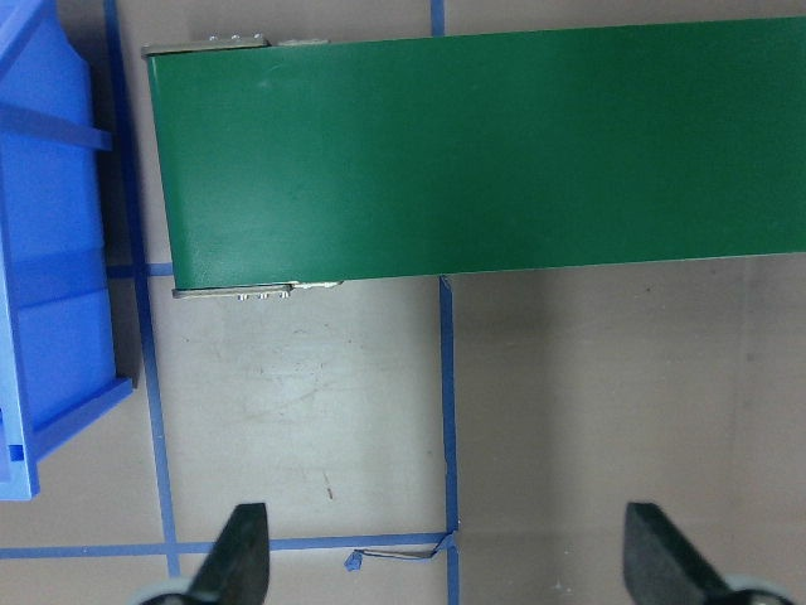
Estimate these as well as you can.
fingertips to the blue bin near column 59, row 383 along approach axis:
225 millimetres
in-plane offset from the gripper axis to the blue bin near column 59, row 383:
Left by 245 millimetres, then down by 21 millimetres
